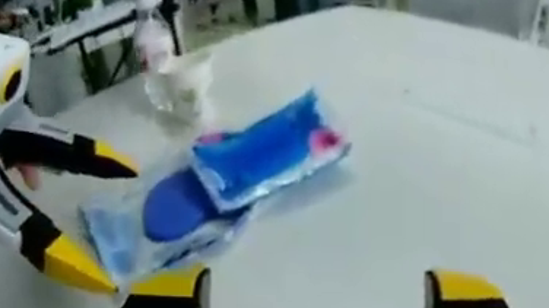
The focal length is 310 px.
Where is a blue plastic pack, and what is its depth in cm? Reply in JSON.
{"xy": [241, 167], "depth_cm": 26.7}
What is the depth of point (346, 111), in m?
0.40
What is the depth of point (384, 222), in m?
0.25
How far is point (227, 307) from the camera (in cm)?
18.5
